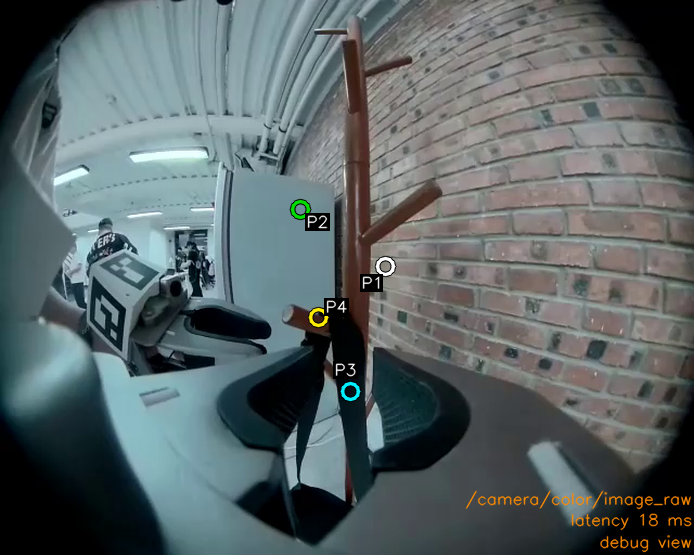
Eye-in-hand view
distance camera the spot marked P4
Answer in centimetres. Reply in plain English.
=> It's about 12.8cm away.
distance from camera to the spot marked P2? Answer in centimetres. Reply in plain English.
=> Maybe 70.4cm.
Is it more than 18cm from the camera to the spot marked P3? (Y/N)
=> N
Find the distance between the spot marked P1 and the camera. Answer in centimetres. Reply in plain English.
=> I'd estimate 61.1cm.
